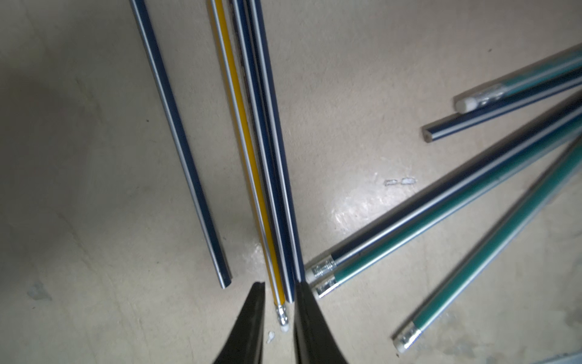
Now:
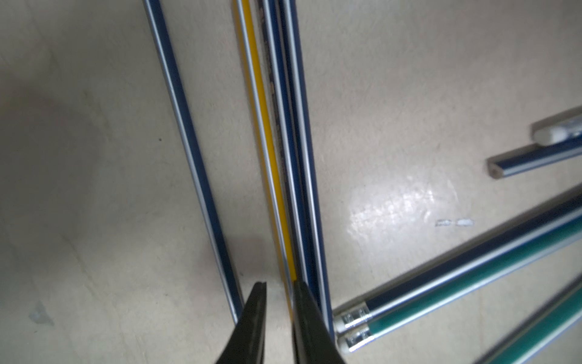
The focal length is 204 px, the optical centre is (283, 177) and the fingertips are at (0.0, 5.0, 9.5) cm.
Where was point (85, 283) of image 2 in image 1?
[81, 257]
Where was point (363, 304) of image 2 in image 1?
[329, 257]
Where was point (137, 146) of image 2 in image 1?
[127, 127]
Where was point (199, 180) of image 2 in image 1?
[184, 155]
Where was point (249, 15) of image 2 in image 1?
[221, 10]
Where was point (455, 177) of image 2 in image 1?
[397, 144]
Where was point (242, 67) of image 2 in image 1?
[218, 55]
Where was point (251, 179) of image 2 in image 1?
[229, 152]
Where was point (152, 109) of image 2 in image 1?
[140, 93]
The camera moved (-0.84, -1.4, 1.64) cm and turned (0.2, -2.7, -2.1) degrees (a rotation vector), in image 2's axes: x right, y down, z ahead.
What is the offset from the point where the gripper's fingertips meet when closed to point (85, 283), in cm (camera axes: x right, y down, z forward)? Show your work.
Match in image 1: (81, 257)
Lens distortion: small
Without the rotation = (81, 257) rotated by (-0.2, 2.7, 2.1) degrees = (96, 247)
Disparity in y = 247 - 283 = -36 px
Pixels from centre = 247 - 177 = 70 px
Depth = (focal length * move down - pixels from centre * move ahead) / disparity = (204 * (-1.4) - 70 * 1.64) / (-36) = (-285.6 - 114.8) / (-36) = -400.4 / (-36) = 11.1 cm
Right of the camera ~ -10.8 cm
Down from the camera ~ 5.4 cm
Offset = (right, down, depth) - fingertips = (-10.8, 5.4, 11.1) - (0.0, 5.0, 9.5) = (-10.8, 0.4, 1.6) cm
Between the fingers? no
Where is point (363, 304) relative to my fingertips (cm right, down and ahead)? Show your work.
Match in image 1: (329, 257)
Lens distortion: small
Without the rotation = (329, 257) rotated by (-0.2, 2.7, 2.1) degrees = (336, 261)
Disparity in y = 261 - 304 = -43 px
Pixels from centre = 261 - 177 = 84 px
Depth = (focal length * move down - pixels from centre * move ahead) / disparity = (204 * (-1.4) - 84 * 1.64) / (-43) = (-285.6 - 137.76) / (-43) = -423.36 / (-43) = 9.8 cm
Right of the camera ~ 3.9 cm
Down from the camera ~ 5.8 cm
Offset = (right, down, depth) - fingertips = (3.9, 5.8, 9.8) - (0.0, 5.0, 9.5) = (3.9, 0.8, 0.3) cm
Between the fingers? maybe
